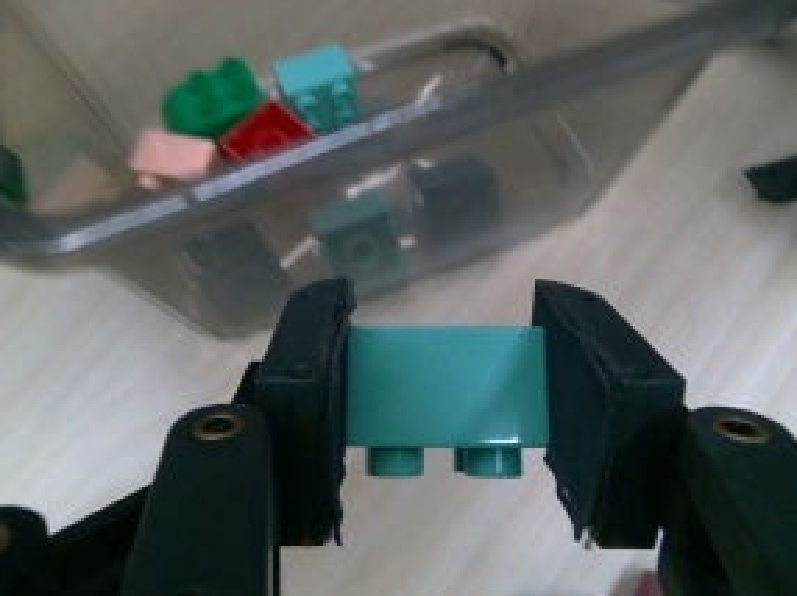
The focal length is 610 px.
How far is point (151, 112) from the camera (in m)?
0.296
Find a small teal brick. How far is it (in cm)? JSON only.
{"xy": [313, 73], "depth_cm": 26.2}
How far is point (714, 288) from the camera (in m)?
0.259
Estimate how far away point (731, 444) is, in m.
0.067
